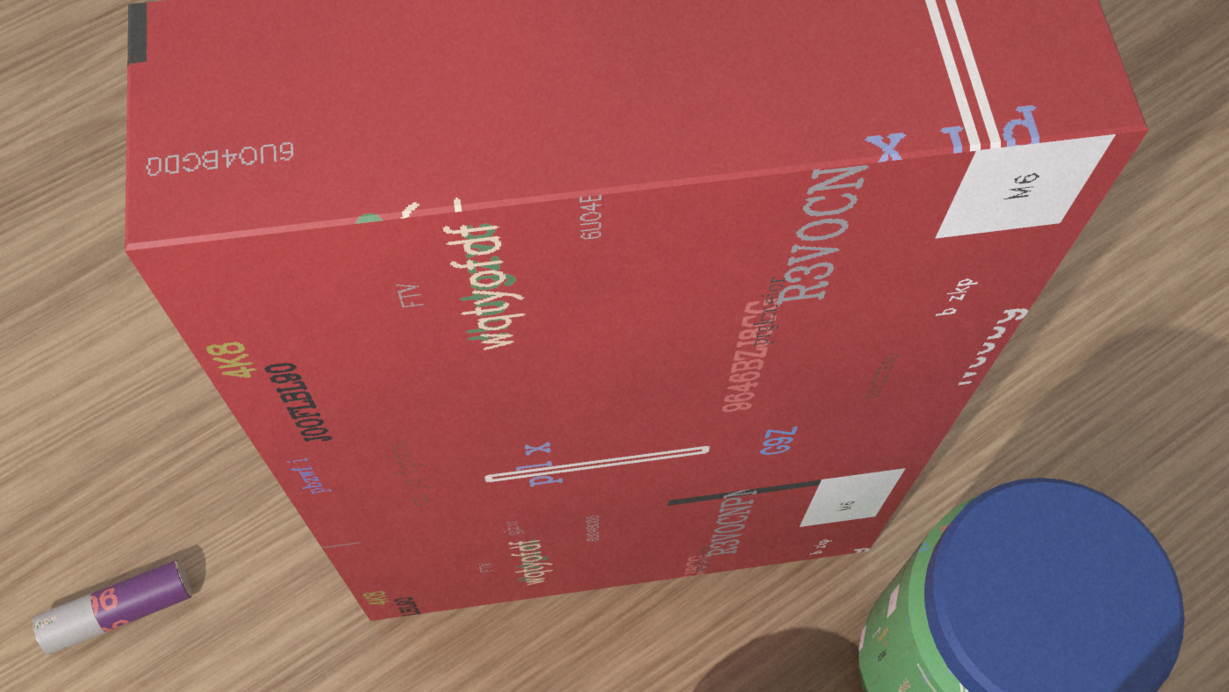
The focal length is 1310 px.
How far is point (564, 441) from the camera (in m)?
0.33
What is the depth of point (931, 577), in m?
0.36
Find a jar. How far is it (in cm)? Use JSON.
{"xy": [1028, 600], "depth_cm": 35.6}
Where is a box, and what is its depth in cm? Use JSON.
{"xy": [606, 262], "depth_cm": 24.6}
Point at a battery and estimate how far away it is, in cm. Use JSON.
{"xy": [111, 607], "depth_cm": 44.3}
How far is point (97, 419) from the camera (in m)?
0.49
